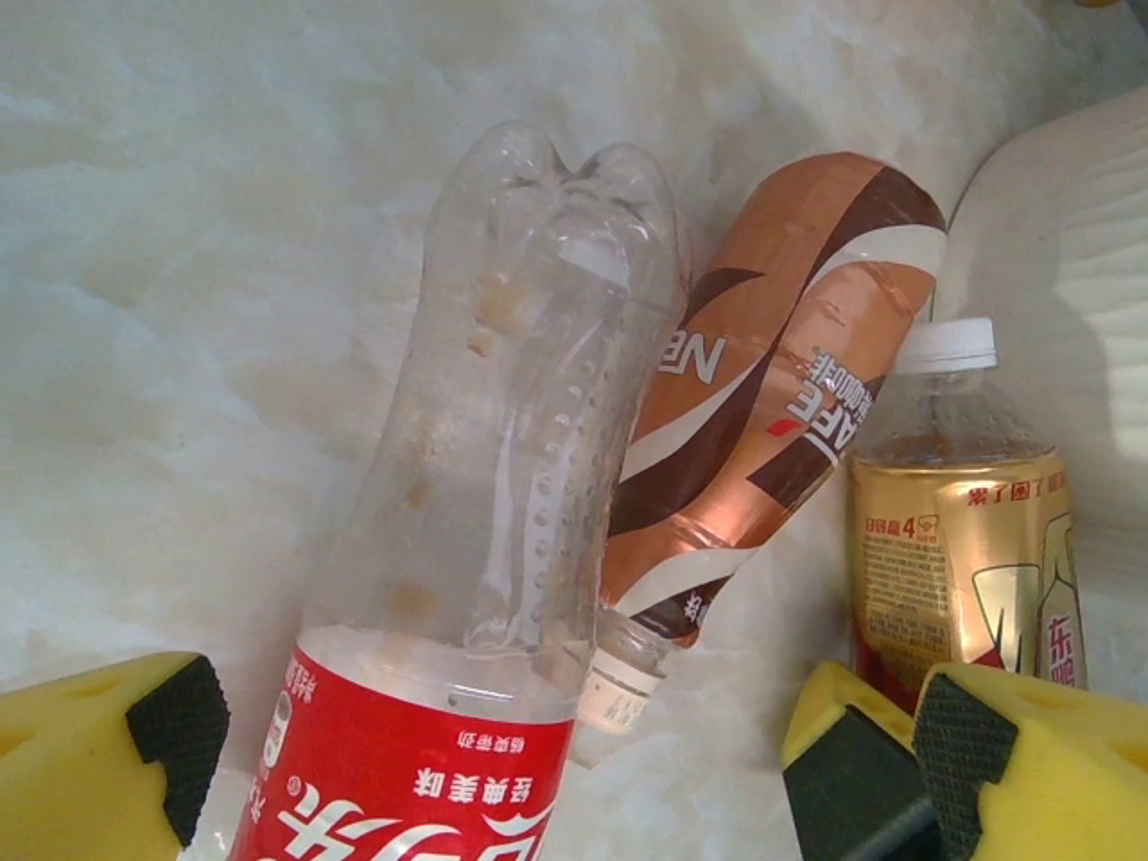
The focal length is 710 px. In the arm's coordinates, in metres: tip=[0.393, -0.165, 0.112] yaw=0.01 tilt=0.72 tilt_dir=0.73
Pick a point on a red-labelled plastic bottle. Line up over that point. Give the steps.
Red-labelled plastic bottle: pixel (449, 592)
Going straight down, the gripper lands at: (445, 624)
Error right in the image ~ 0.001 m
Error up in the image ~ 0.005 m
Image right, in the arm's axes = (cos(yaw), sin(yaw)) = (cos(0.01), sin(0.01)) = (1.000, 0.010)
Image up, in the arm's axes = (-sin(yaw), cos(yaw)) = (-0.010, 1.000)
Move = error right * image right + error up * image up = 0.001 * (1.000, 0.010) + 0.005 * (-0.010, 1.000) = (0.001, 0.005) m
Goal = tip + move = (0.393, -0.165) + (0.001, 0.005) = (0.394, -0.160) m
Length of the move = sqrt(0.001**2 + 0.005**2) = 0.005 m
Lined up to begin with (within 0.02 m)? 0.005 < 0.02, so yes
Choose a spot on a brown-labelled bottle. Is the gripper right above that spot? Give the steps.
Brown-labelled bottle: pixel (772, 377)
Going straight down, the gripper lands at: (445, 624)
Error right in the image ~ 0.087 m
Error up in the image ~ 0.049 m
Image right, in the arm's axes = (cos(yaw), sin(yaw)) = (cos(0.01), sin(0.01)) = (1.000, 0.010)
Image up, in the arm's axes = (-sin(yaw), cos(yaw)) = (-0.010, 1.000)
Move = error right * image right + error up * image up = 0.087 * (1.000, 0.010) + 0.049 * (-0.010, 1.000) = (0.087, 0.050) m
Goal = tip + move = (0.393, -0.165) + (0.087, 0.050) = (0.480, -0.115) m
Length of the move = sqrt(0.087**2 + 0.050**2) = 0.100 m
Lined up (within 0.02 m)? 0.100 >= 0.02, so no
